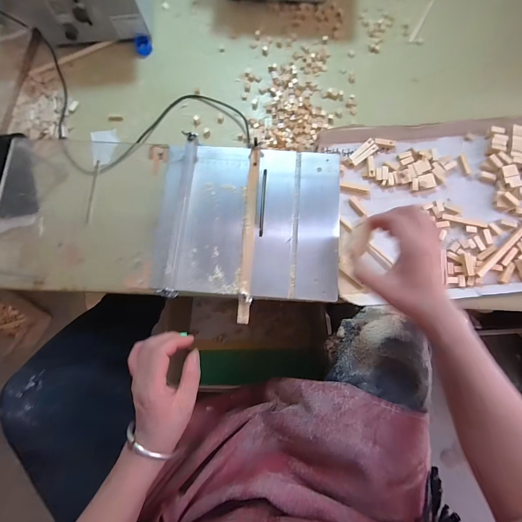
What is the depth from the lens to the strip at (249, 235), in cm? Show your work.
Edge pixels: (254, 146), (243, 324)
True size across the view: about 25.8 cm
Size in the image = sqrt((254 - 243)^2 + (324 - 146)^2) = 178 px
Focal length: about 260 px
Depth = focal length * true size / size in the image = 260 * 25.8 / 178 = 37.7 cm
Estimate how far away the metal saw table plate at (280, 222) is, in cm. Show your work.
Edge pixels: (158, 226), (338, 226)
True size across the view: about 26.5 cm
Size in the image = 338 - 158 = 180 px
Depth = focal length * true size / size in the image = 260 * 26.5 / 180 = 38.3 cm
